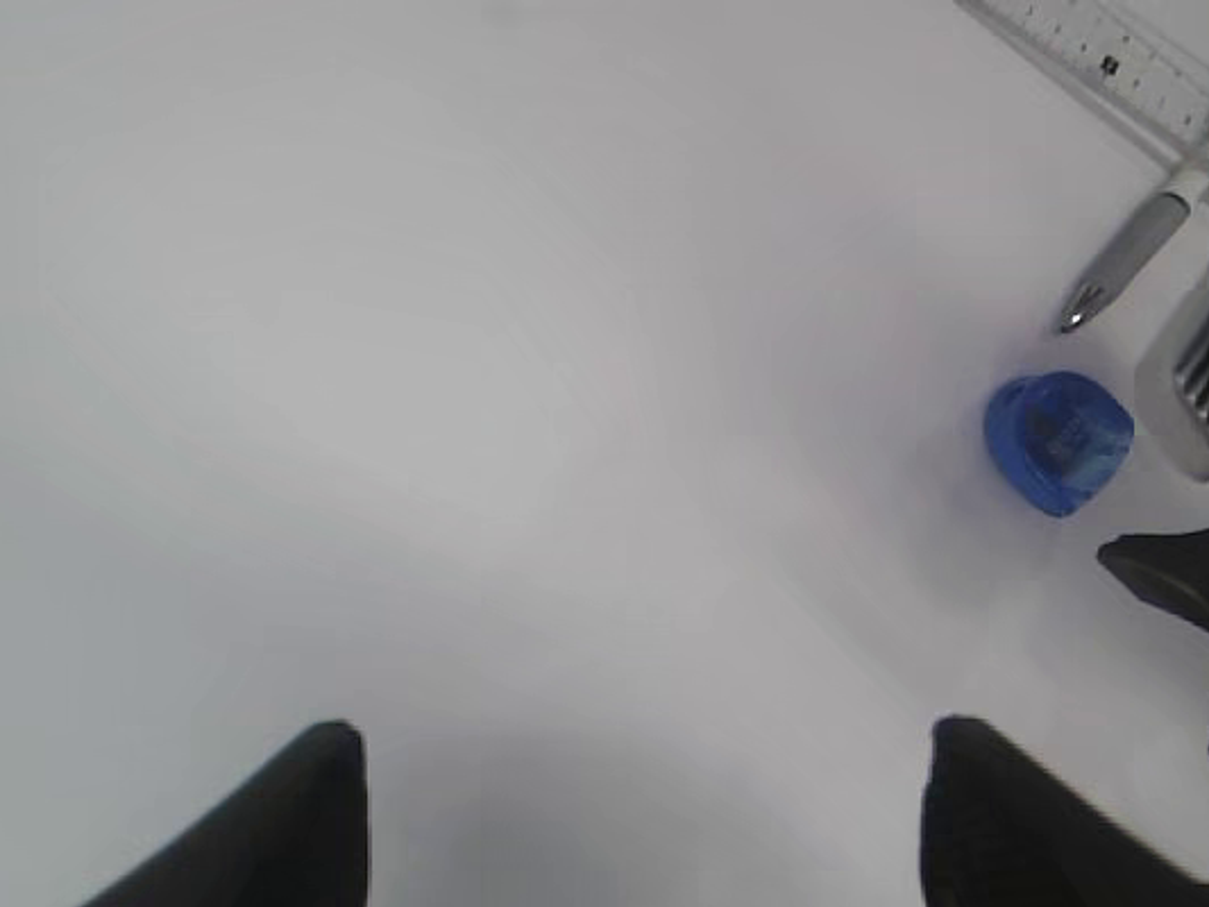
the sharpener distance to camera (centimeters): 32.0
the sharpener real width (centimeters): 4.0
